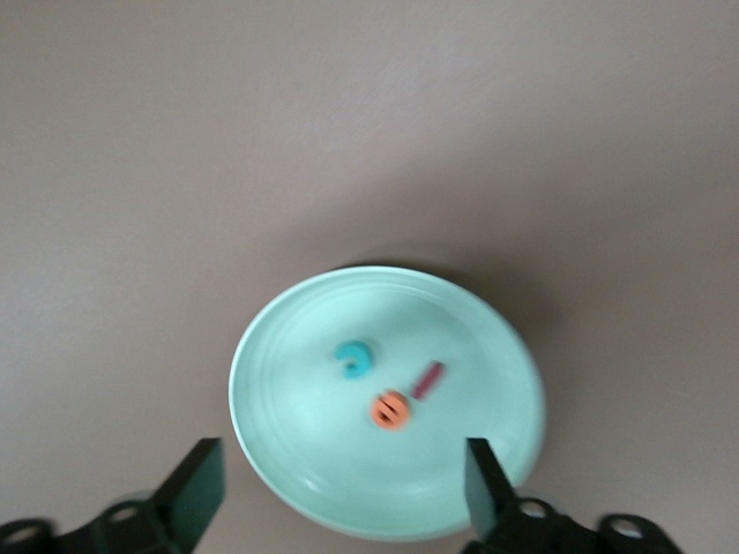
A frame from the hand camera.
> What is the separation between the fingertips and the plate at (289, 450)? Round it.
I'd put it at 0.17 metres.
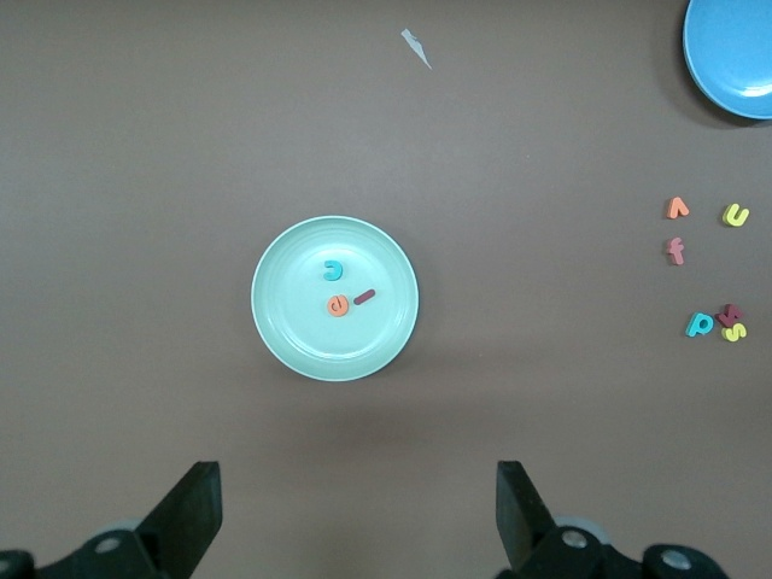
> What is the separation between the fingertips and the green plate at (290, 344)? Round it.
I'd put it at 0.42 metres.
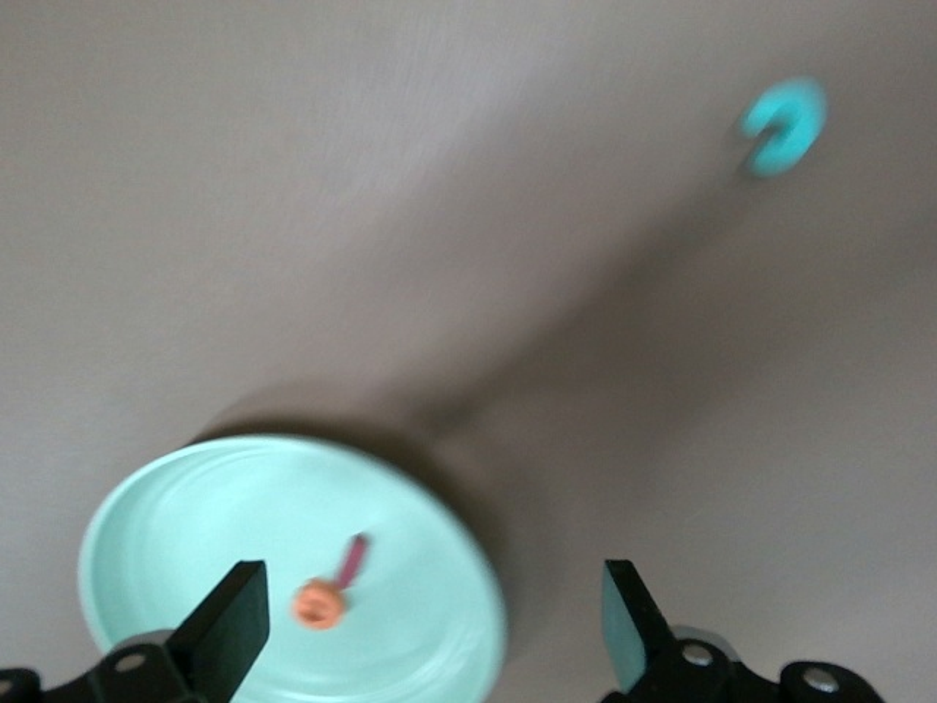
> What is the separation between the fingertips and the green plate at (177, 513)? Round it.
I'd put it at 0.17 metres.
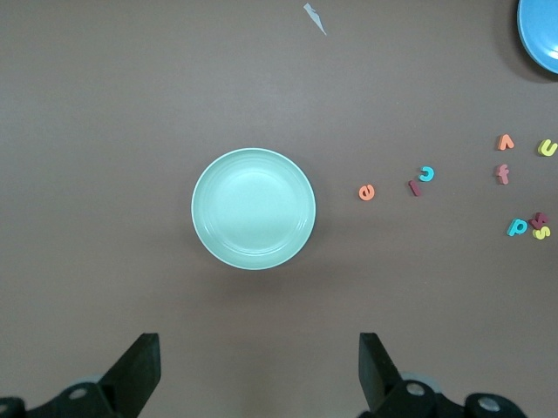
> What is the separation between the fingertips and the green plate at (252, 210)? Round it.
I'd put it at 0.40 metres.
